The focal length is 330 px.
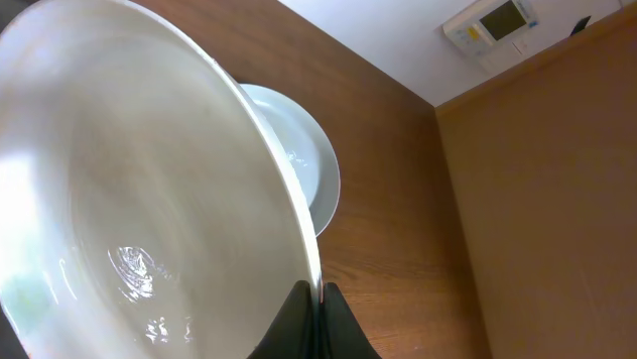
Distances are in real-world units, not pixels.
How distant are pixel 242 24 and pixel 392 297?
1.425ft

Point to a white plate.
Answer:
(126,200)

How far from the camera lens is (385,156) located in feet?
1.91

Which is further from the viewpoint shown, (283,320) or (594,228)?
(594,228)

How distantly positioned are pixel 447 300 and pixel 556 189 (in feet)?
0.94

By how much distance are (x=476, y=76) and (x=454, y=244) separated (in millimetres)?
367

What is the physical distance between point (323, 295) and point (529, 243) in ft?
2.17

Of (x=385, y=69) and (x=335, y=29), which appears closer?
(x=335, y=29)

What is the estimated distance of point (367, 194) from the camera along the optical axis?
0.51m

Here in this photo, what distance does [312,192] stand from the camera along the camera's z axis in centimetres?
40.6

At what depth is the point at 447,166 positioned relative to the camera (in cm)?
75.2

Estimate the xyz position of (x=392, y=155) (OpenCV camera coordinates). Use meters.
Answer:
(0.135, -0.043, 0.600)

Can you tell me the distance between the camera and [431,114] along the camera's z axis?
31.26 inches

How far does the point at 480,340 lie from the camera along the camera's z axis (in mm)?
598

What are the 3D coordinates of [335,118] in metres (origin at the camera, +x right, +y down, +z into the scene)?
(0.026, -0.096, 0.515)

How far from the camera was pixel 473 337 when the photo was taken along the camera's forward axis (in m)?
0.58

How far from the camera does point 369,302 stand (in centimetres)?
43.3

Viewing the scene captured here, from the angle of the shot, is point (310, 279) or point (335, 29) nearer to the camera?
point (310, 279)
